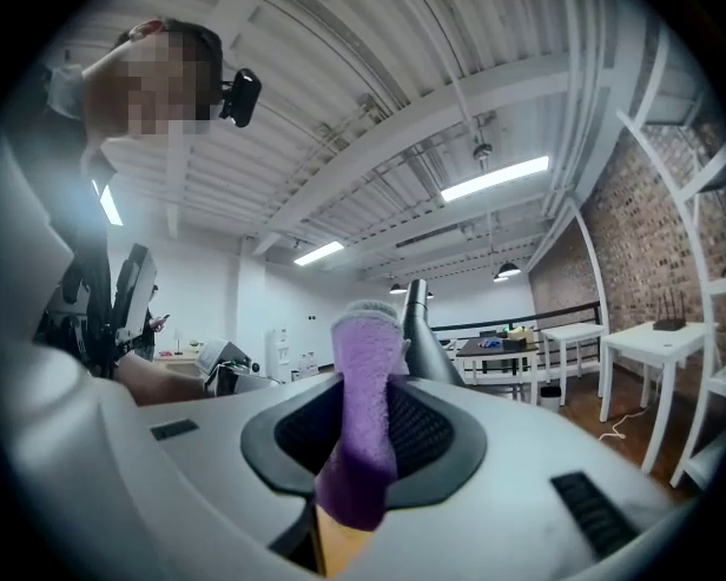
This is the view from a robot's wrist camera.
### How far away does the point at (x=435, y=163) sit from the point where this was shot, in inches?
Somewhere near 71 in.

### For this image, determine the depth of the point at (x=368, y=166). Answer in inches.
It's roughly 60 in from the lens.

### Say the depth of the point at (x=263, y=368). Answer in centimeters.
Roughly 302 cm.

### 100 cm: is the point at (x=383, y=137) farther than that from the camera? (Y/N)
Y

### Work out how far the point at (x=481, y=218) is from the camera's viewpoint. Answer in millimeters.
2846 mm or so.

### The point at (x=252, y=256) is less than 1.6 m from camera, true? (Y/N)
N

